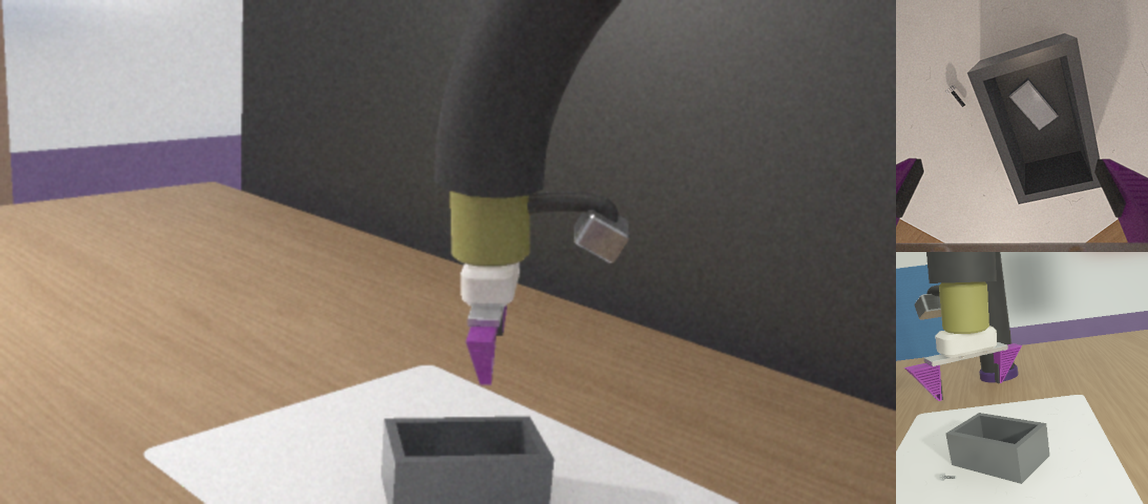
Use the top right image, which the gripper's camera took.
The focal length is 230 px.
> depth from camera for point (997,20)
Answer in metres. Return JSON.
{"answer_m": 0.180}
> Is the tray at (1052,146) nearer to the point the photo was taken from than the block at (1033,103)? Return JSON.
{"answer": false}
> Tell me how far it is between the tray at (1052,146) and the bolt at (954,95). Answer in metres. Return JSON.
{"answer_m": 0.101}
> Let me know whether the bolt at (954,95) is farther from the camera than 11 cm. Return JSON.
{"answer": true}
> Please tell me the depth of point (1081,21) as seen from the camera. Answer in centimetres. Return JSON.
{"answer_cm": 18.0}
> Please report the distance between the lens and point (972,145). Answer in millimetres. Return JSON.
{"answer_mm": 227}
